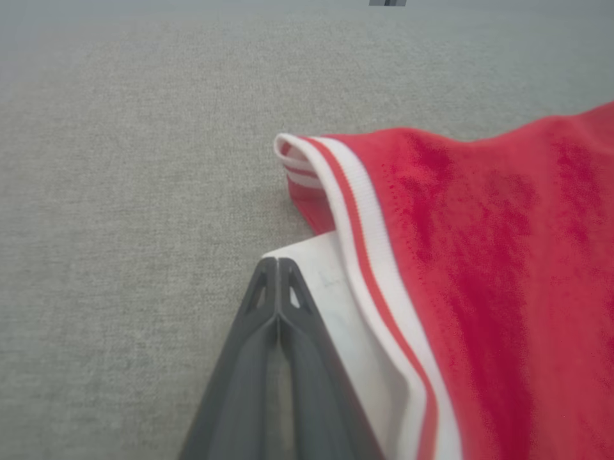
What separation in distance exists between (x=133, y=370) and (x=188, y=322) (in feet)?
0.068

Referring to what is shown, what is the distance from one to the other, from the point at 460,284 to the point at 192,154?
4.69 inches

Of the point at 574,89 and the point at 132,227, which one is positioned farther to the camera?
the point at 574,89

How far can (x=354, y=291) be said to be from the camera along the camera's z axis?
9.9cm

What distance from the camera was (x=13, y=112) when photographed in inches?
6.03

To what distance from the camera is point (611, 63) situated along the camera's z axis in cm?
23.4

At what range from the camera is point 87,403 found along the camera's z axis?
83 mm

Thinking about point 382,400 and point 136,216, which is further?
point 136,216

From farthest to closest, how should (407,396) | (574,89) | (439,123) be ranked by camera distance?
(574,89), (439,123), (407,396)

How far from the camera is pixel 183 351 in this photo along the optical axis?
9.3cm

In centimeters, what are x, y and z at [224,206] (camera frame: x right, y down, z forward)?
(-3.3, -1.0, 12.5)

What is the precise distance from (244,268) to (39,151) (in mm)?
117

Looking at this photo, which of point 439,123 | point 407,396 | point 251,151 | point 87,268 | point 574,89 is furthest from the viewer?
point 574,89

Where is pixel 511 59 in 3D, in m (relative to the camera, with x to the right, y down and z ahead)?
(0.137, -0.114, 0.220)

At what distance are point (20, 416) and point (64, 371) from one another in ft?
0.052

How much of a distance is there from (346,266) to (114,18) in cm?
28.1

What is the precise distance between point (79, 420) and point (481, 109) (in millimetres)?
221

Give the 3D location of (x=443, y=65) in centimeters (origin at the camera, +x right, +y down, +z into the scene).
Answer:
(8.6, -10.4, 20.6)

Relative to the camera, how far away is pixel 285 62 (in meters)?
0.195

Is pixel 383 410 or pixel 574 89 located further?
pixel 574 89

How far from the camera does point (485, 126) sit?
0.167 m

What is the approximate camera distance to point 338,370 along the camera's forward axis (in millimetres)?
65

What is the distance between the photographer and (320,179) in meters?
0.107
